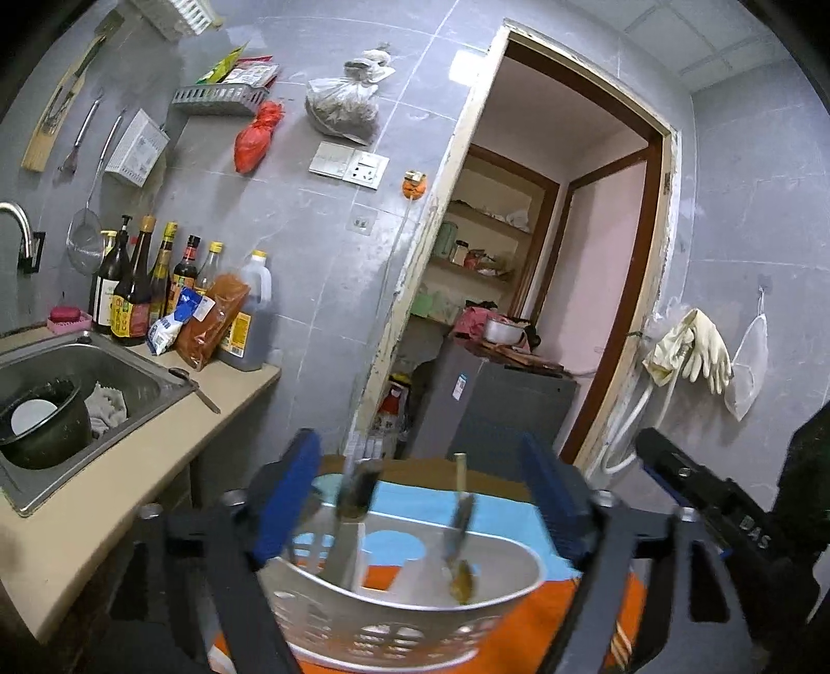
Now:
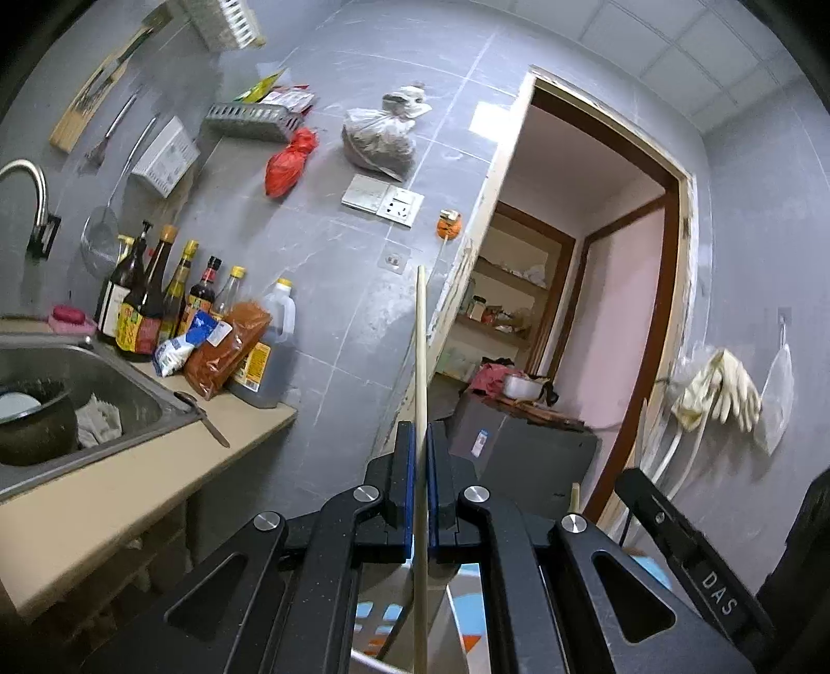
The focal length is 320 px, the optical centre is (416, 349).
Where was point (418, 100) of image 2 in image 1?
[381, 63]
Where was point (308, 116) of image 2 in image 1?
[273, 87]
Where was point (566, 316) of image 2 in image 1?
[549, 260]
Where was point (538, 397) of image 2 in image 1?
[518, 342]
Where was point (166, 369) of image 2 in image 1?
[159, 348]
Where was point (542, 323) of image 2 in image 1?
[525, 267]
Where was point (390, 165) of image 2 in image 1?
[354, 131]
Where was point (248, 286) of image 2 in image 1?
[227, 259]
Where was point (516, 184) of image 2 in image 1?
[495, 131]
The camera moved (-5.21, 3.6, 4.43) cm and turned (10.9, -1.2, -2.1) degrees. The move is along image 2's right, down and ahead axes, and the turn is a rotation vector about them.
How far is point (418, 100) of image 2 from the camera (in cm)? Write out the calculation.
Same point in image 1: (381, 63)
Lens distortion: too large to triangulate
Estimated depth ≈ 62.2 cm
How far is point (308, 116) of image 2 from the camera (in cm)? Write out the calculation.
Same point in image 1: (273, 87)
Lens distortion: too large to triangulate
Estimated depth ≈ 65.3 cm
